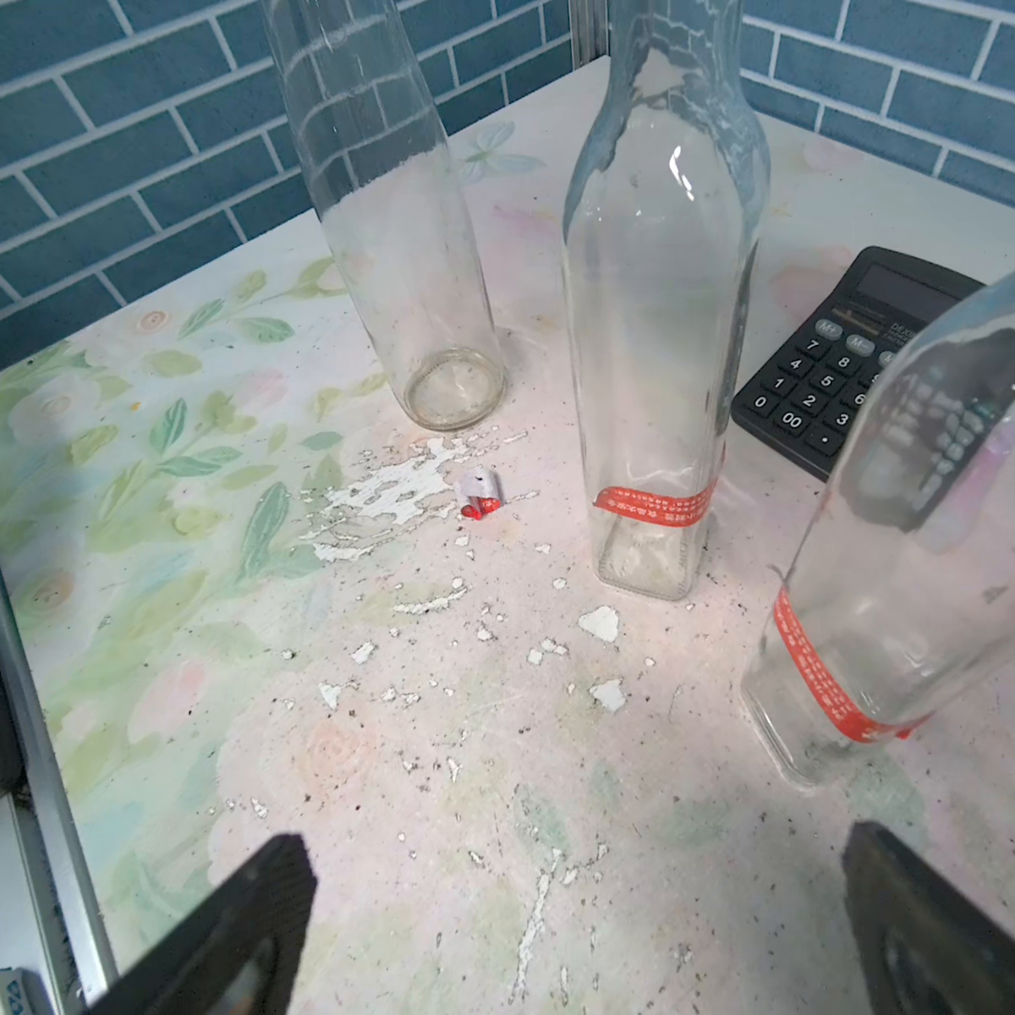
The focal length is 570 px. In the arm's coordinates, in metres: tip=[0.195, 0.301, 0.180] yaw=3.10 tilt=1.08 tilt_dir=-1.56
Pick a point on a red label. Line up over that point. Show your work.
Red label: at (655, 508)
Spot straight below the gripper: (603, 914)
Gap right in the picture ≈ 0.029 m
Gap up in the picture ≈ 0.133 m
Picture right, in the arm's axes = (cos(yaw), sin(yaw)) = (cos(3.10), sin(3.10)) = (-0.999, 0.042)
Picture up, in the arm's axes = (-sin(yaw), cos(yaw)) = (-0.042, -0.999)
Move = gap right × picture right + gap up × picture up = 0.029 × (-0.999, 0.042) + 0.133 × (-0.042, -0.999) = (-0.035, -0.132) m
Goal = tip + move = (0.195, 0.301) + (-0.035, -0.132) = (0.160, 0.169) m
Distance to move = √((-0.035)² + (-0.132)²) = 0.137 m
Lined up to begin with (within 0.02 m)? 0.137 ≥ 0.02, so no
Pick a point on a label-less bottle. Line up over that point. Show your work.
Label-less bottle: at (408, 264)
Spot straight below the gripper: (603, 914)
Gap right in the picture ≈ -0.089 m
Gap up in the picture ≈ 0.262 m
Picture right, in the arm's axes = (cos(yaw), sin(yaw)) = (cos(3.10), sin(3.10)) = (-0.999, 0.042)
Picture up, in the arm's axes = (-sin(yaw), cos(yaw)) = (-0.042, -0.999)
Move = gap right × picture right + gap up × picture up = -0.089 × (-0.999, 0.042) + 0.262 × (-0.042, -0.999) = (0.078, -0.265) m
Goal = tip + move = (0.195, 0.301) + (0.078, -0.265) = (0.273, 0.036) m
Distance to move = √(0.078² + (-0.265)²) = 0.276 m
Lined up to begin with (within 0.02 m)? 0.276 ≥ 0.02, so no
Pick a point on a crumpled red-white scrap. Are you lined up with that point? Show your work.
Crumpled red-white scrap: at (479, 502)
Spot straight below the gripper: (603, 914)
Gap right in the picture ≈ -0.069 m
Gap up in the picture ≈ 0.197 m
Picture right, in the arm's axes = (cos(yaw), sin(yaw)) = (cos(3.10), sin(3.10)) = (-0.999, 0.042)
Picture up, in the arm's axes = (-sin(yaw), cos(yaw)) = (-0.042, -0.999)
Move = gap right × picture right + gap up × picture up = -0.069 × (-0.999, 0.042) + 0.197 × (-0.042, -0.999) = (0.061, -0.200) m
Goal = tip + move = (0.195, 0.301) + (0.061, -0.200) = (0.256, 0.101) m
Distance to move = √(0.061² + (-0.200)²) = 0.209 m
Lined up (within 0.02 m)? 0.209 ≥ 0.02, so no
